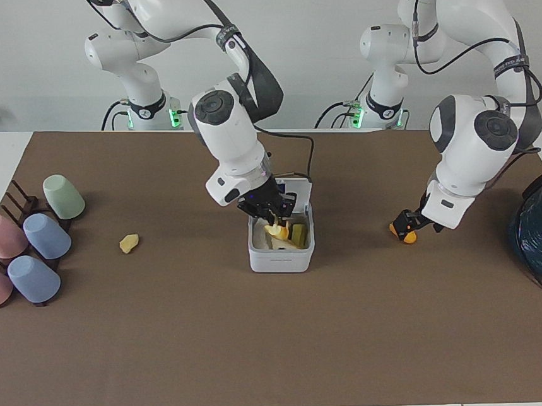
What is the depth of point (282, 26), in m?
1.622
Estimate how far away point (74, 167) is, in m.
1.139
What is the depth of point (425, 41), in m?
1.083
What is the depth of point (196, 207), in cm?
106.4
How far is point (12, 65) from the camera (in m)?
1.701
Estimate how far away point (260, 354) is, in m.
0.841
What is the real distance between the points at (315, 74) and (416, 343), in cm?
134.7
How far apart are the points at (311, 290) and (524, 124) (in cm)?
55.0
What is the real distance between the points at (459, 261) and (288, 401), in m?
0.548
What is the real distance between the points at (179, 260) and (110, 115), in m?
0.742
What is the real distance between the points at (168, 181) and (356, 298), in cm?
61.1
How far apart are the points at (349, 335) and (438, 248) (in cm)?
34.0
